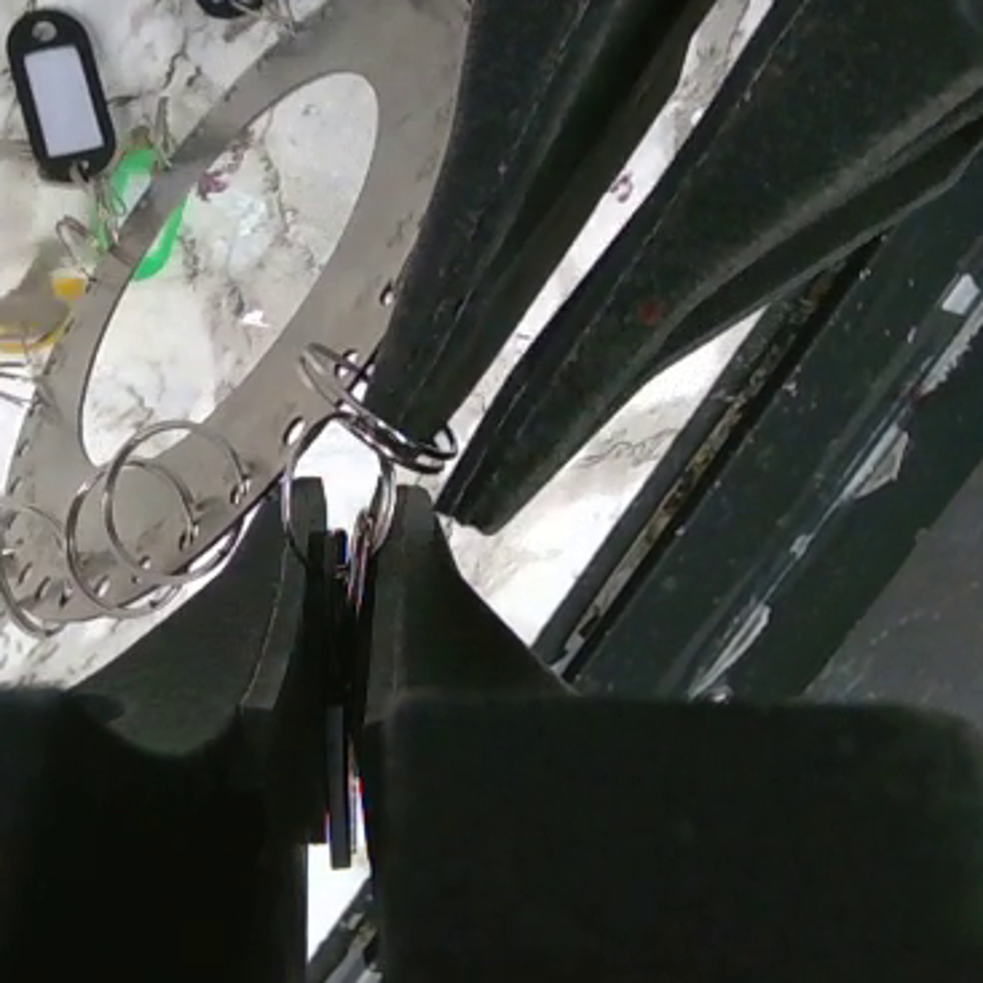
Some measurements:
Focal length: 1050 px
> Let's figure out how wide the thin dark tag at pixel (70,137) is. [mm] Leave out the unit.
23
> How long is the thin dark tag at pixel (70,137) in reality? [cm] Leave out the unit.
4.5
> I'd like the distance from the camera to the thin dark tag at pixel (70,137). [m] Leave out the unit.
0.284
